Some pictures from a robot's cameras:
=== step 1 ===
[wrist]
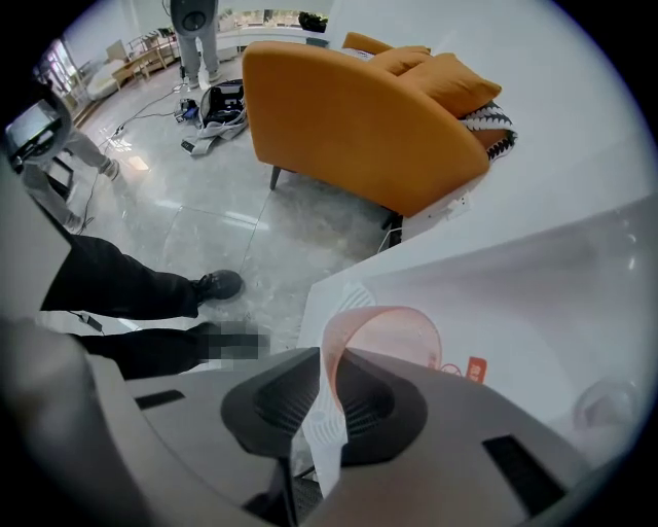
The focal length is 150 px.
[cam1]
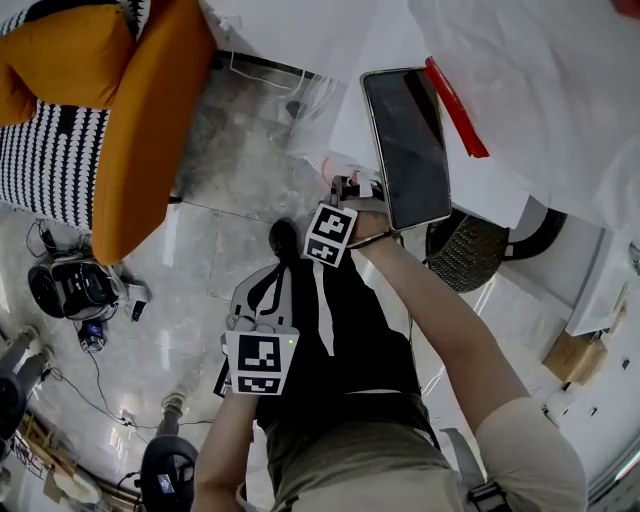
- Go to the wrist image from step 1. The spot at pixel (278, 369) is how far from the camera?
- Approximately 7.3 centimetres.
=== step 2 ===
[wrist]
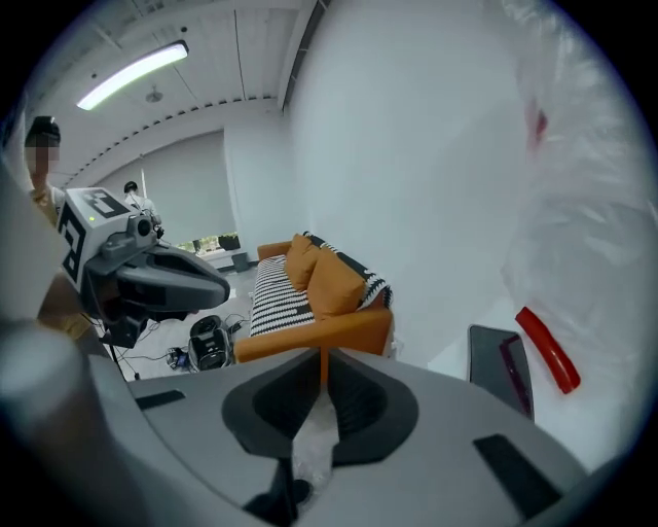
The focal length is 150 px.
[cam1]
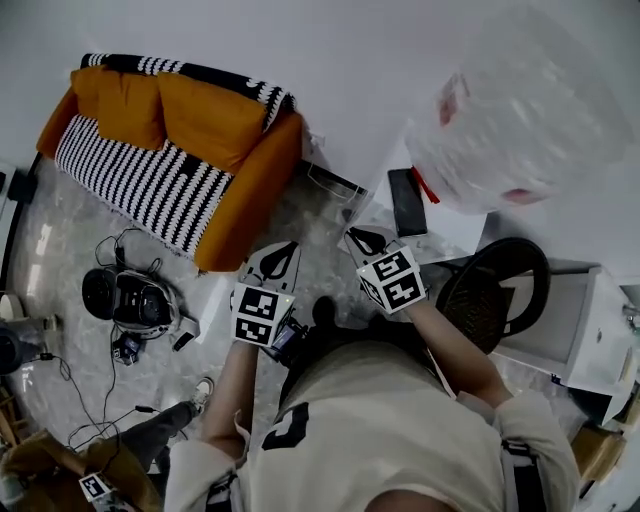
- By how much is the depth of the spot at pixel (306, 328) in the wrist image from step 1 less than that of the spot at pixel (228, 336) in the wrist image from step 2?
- 63.1 centimetres.
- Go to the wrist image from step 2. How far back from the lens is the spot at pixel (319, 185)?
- Approximately 129.5 centimetres.
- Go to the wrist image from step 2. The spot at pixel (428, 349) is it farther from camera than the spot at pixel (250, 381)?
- Yes.
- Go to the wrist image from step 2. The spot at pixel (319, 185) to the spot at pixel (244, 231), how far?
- Approximately 182.5 centimetres.
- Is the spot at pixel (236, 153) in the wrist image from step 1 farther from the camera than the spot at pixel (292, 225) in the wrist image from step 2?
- No.
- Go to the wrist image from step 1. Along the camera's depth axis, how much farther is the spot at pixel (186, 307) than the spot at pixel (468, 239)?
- Approximately 35.2 centimetres.
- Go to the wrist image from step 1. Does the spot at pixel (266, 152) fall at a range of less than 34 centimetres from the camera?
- No.
